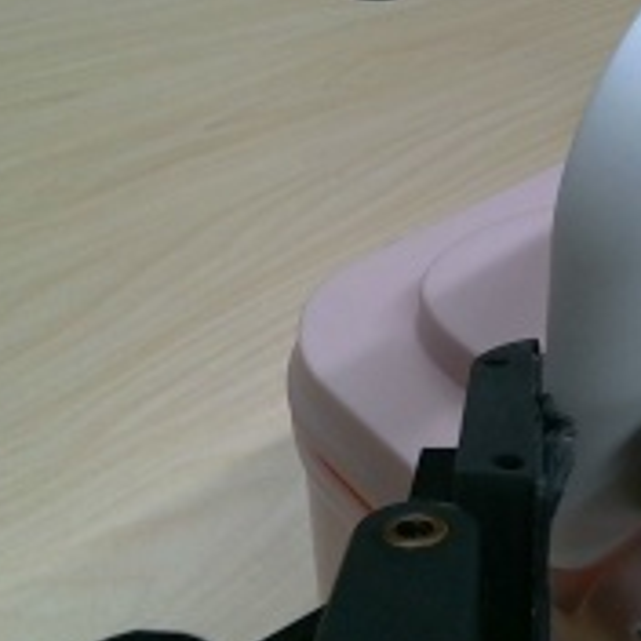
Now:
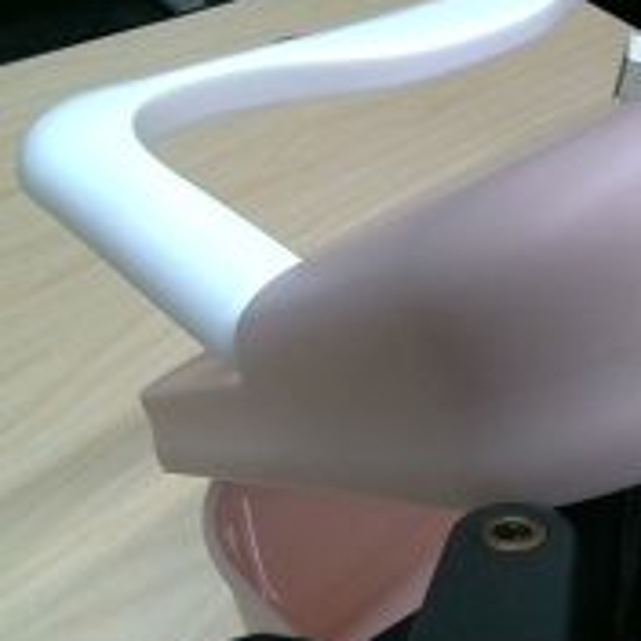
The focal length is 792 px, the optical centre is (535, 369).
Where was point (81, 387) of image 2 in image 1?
[132, 297]
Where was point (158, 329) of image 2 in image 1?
[213, 244]
